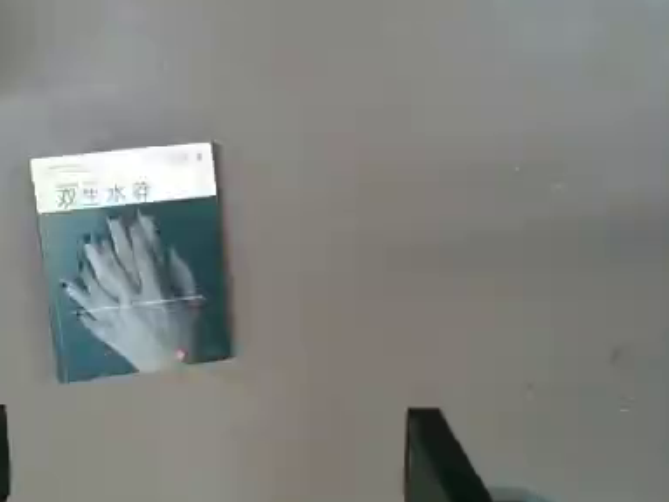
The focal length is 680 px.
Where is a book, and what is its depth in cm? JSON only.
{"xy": [129, 218], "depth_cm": 62.1}
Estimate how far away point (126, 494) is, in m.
0.681
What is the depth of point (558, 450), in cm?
66.1
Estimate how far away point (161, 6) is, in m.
0.617
